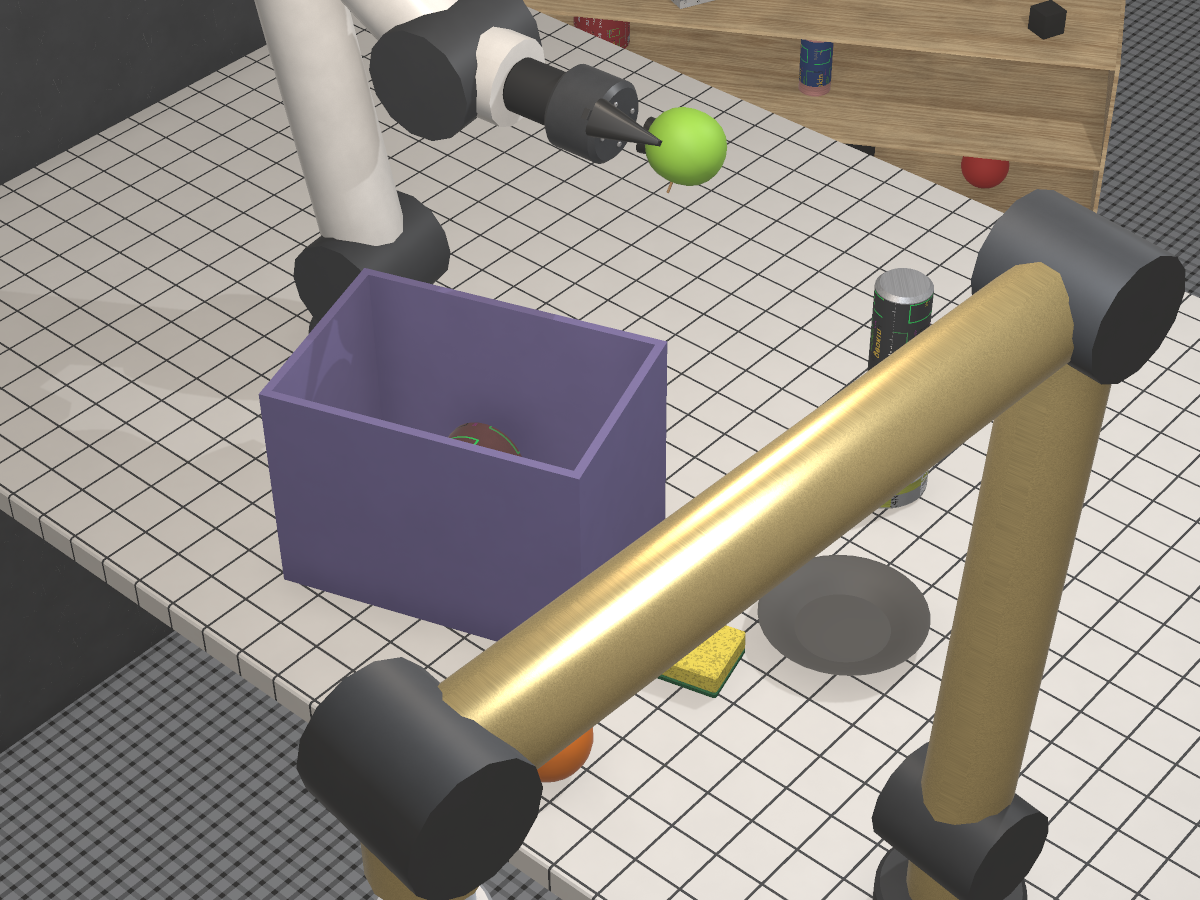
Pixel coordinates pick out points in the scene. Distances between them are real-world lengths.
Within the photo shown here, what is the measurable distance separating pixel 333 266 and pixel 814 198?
2.017 feet

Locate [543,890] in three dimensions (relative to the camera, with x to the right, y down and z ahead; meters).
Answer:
(-0.071, 0.551, 2.841)

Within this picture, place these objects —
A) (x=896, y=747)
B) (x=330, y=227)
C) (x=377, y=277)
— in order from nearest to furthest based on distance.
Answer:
(x=896, y=747) → (x=377, y=277) → (x=330, y=227)

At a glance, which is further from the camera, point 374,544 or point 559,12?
point 559,12

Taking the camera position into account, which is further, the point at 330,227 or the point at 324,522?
the point at 330,227

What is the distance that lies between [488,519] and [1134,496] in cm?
65.1

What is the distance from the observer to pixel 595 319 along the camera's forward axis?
239.8 centimetres

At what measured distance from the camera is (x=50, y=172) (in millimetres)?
2623

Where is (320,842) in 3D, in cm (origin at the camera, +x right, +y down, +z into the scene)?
(-35.7, 50.2, 290.3)

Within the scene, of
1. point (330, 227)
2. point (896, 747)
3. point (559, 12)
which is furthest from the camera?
point (559, 12)

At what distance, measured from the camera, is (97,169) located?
262.7cm

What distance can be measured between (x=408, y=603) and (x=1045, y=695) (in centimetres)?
57.0

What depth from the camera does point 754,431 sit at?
2255 mm

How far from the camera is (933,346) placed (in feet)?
4.465

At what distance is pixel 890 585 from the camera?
2.063m

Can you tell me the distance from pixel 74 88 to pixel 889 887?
1.414m

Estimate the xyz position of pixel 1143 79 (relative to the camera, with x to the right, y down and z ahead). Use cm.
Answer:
(102.9, -70.1, 430.0)

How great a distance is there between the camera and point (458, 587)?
201.0 centimetres

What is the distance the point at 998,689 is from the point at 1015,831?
5.59 inches

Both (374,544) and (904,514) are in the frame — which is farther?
(904,514)

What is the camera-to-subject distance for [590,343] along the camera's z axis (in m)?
2.034

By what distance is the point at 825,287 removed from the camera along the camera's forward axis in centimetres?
243.8

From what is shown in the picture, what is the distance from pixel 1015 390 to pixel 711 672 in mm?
652
